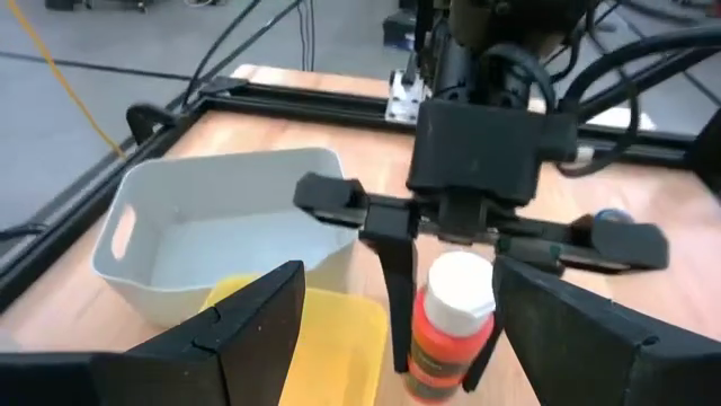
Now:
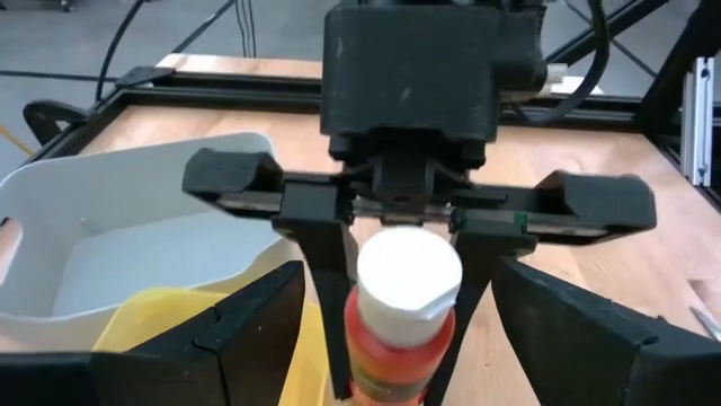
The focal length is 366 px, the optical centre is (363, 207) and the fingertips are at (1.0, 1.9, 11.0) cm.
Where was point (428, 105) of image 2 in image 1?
[488, 174]
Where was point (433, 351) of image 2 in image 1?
[476, 342]
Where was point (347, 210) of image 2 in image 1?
[414, 227]
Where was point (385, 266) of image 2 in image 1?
[449, 279]
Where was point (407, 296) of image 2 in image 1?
[461, 300]
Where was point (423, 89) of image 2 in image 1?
[485, 163]
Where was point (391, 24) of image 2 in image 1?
[468, 118]
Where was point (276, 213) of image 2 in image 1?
[360, 226]
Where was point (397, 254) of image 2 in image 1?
[459, 269]
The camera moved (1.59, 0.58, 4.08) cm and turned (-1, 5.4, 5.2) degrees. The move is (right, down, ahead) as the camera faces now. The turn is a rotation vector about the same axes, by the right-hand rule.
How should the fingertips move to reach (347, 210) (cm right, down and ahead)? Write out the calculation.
Same point in image 1: (414, 227)
Lens distortion: small
With the camera's turn undone = (414, 227) rotated by (1, -5.4, -5.2) degrees = (381, 217)
Disparity in x = 381 - 347 = 34 px
Pixels from centre = 381 - 363 = 18 px
Depth = (focal length * move right - pixels from centre * move ahead) / disparity = (366 * 1.59 - 18 * 4.08) / 34 = (581.94 - 73.44) / 34 = 508.5 / 34 = 15.0 cm
Right of the camera = (x - centre x) * depth / focal length = (347 - 363) * 15.0 / 366 = -0.7 cm
Down from the camera = (y - centre y) * depth / focal length = (210 - 207) * 15.0 / 366 = 0.1 cm
From the fingertips = (right, down, depth) - fingertips = (-0.7, 0.1, 15.0) - (1.0, 1.9, 11.0) = (-1.7, -1.8, 4.0) cm
Between the fingers? no
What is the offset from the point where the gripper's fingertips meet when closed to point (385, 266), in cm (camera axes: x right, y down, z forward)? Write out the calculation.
Same point in image 1: (449, 279)
Lens distortion: small
With the camera's turn undone = (449, 279) rotated by (1, -5.4, -5.2) degrees = (419, 265)
Disparity in x = 419 - 385 = 34 px
Pixels from centre = 419 - 363 = 56 px
Depth = (focal length * move right - pixels from centre * move ahead) / disparity = (366 * 1.59 - 56 * 4.08) / 34 = (581.94 - 228.48) / 34 = 353.46 / 34 = 10.4 cm
Right of the camera = (x - centre x) * depth / focal length = (385 - 363) * 10.4 / 366 = 0.6 cm
Down from the camera = (y - centre y) * depth / focal length = (266 - 207) * 10.4 / 366 = 1.7 cm
From the fingertips = (right, down, depth) - fingertips = (0.6, 1.7, 10.4) - (1.0, 1.9, 11.0) = (-0.4, -0.2, -0.6) cm
Between the fingers? yes
